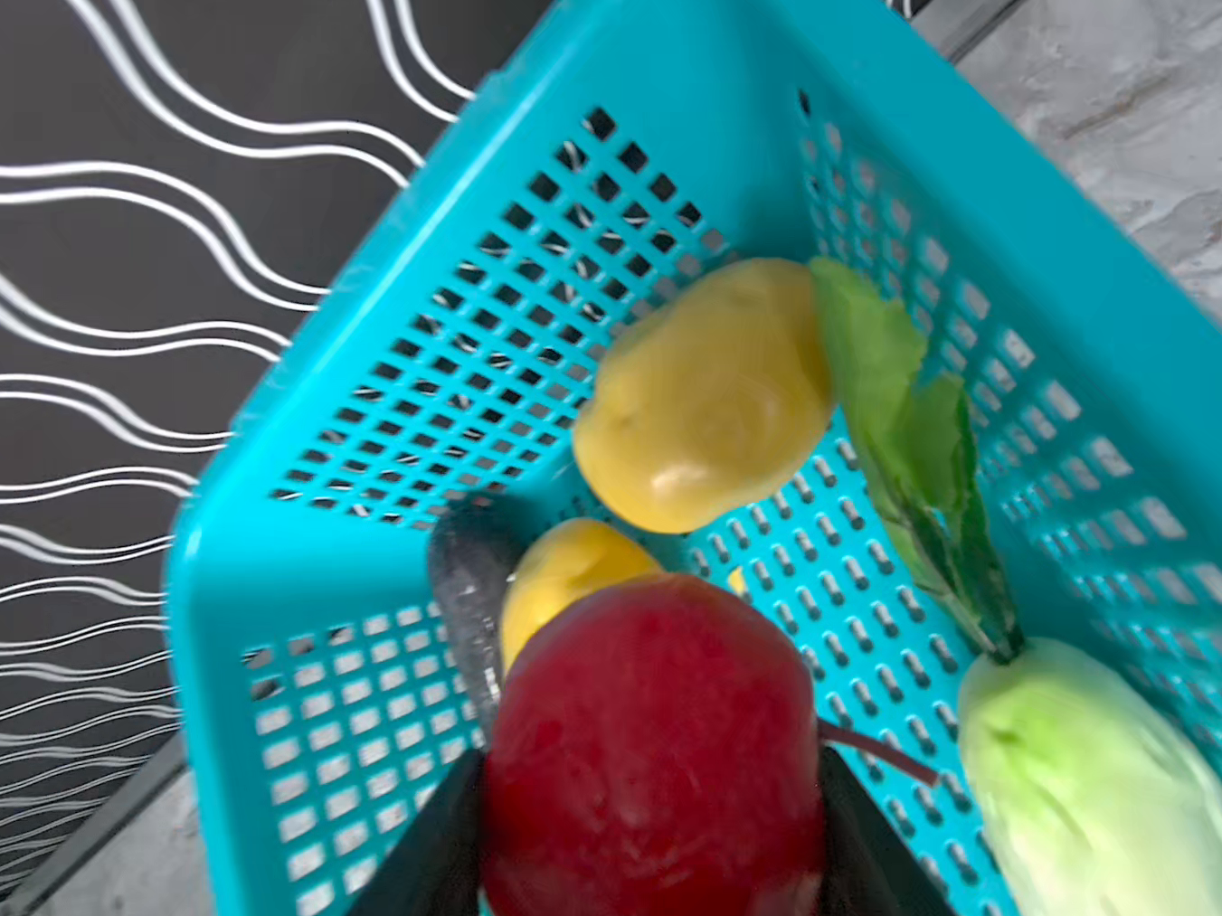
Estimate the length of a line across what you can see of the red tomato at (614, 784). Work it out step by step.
Real span ≈ 4.4 cm
Edge pixels: (485, 784), (816, 784)
Apparent span = 816 - 485 = 331 px
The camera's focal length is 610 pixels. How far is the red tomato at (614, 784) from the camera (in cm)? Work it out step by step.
Distance from the camera = focal length * real span / apparent span = 610 * 4.4 / 331 = 8.1 cm
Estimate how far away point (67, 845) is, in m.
0.509
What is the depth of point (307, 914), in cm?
18.2
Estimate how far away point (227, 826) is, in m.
0.181
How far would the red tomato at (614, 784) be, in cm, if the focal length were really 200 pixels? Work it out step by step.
Distance from the camera = focal length * real span / apparent span = 200 * 4.4 / 331 = 2.7 cm
